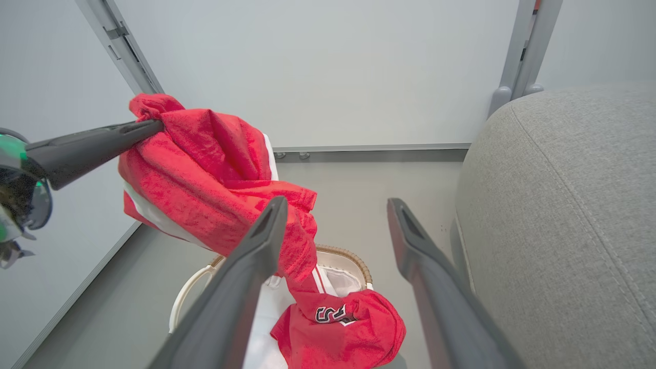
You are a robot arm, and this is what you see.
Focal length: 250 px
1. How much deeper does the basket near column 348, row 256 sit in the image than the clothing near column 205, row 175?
23.8 centimeters
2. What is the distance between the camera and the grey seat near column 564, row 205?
23.3 centimeters
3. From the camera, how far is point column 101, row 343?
57.5 centimeters
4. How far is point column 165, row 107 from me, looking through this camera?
21.1 centimeters
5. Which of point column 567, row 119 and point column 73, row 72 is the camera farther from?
Point column 73, row 72
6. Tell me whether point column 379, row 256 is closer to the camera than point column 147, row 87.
Yes
